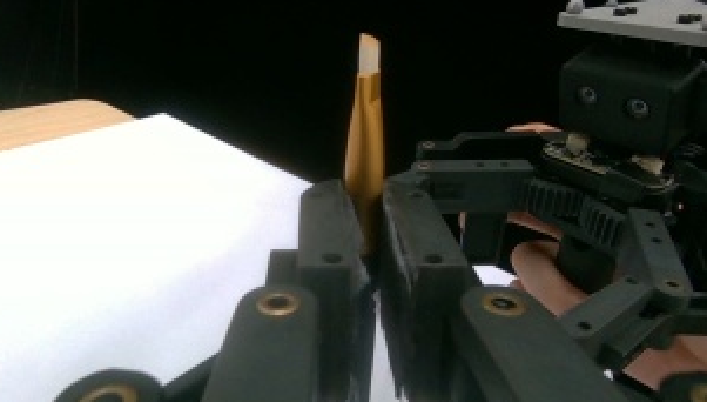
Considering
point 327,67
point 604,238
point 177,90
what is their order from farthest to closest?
point 177,90, point 327,67, point 604,238

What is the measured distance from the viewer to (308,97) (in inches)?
47.97

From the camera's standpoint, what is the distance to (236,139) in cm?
132.5

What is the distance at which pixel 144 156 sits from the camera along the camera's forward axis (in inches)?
18.11

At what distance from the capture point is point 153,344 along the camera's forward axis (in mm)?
270

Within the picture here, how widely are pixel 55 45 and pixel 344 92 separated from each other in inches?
30.71

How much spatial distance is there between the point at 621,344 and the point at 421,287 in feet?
0.306

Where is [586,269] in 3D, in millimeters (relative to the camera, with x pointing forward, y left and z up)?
(227, -99, -29)

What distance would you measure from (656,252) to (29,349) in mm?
268

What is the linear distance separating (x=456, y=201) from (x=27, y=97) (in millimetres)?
1436

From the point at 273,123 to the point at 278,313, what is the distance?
4.061ft

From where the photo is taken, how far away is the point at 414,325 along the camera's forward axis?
0.077 meters

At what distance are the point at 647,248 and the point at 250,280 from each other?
25.0cm

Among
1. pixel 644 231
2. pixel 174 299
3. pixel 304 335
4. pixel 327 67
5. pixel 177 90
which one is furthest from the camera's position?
pixel 177 90

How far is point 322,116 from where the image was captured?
1.220 metres

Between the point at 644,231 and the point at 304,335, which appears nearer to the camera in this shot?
the point at 304,335

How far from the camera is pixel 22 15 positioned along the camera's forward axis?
116.0cm

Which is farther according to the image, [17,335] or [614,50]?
[17,335]

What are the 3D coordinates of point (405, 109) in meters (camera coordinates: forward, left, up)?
(1.151, -0.113, 0.206)

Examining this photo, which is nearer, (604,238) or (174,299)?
(604,238)

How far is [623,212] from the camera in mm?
197

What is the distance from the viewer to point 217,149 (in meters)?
0.533

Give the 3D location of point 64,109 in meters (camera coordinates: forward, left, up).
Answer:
(0.532, 0.317, 0.101)
